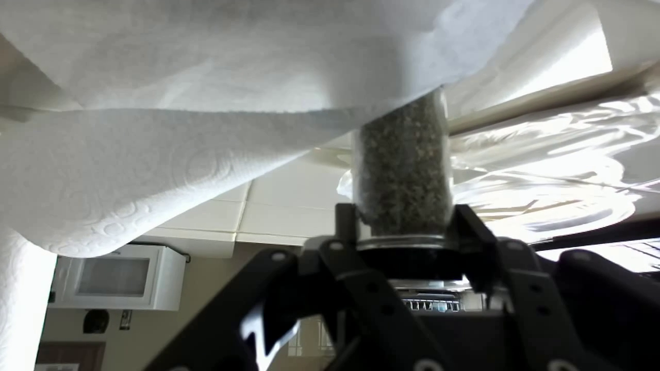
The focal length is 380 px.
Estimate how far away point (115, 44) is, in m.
0.145
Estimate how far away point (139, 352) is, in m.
2.241
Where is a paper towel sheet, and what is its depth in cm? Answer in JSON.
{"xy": [212, 55], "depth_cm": 15.5}
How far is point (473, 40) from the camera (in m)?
0.118
